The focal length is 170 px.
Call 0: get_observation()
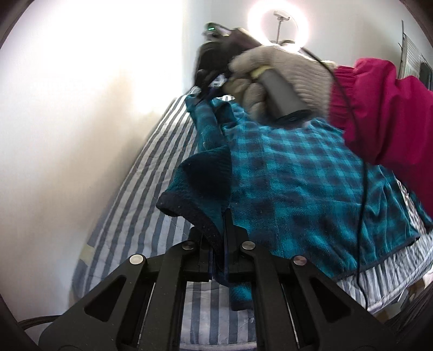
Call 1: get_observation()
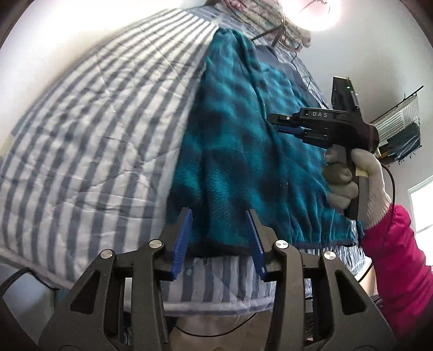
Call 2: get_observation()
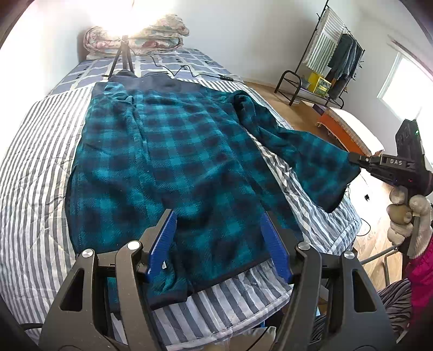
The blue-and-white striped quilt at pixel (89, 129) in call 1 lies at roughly 15 centimetres from the camera.
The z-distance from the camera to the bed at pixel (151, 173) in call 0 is 32 centimetres.
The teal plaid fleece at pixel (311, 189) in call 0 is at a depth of 28 centimetres.
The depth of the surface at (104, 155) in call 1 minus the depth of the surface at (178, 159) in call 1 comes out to -4 centimetres.
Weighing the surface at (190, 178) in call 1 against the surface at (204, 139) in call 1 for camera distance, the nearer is the surface at (190, 178) in call 1.
